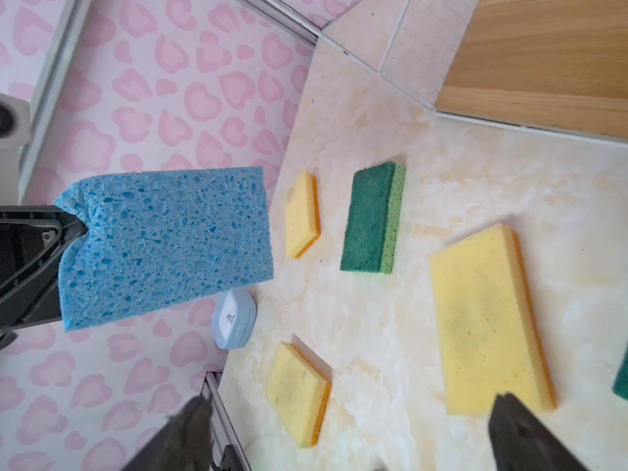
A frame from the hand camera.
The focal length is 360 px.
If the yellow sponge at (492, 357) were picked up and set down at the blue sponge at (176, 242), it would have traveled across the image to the left.
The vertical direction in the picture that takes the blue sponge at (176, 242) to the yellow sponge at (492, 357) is down.
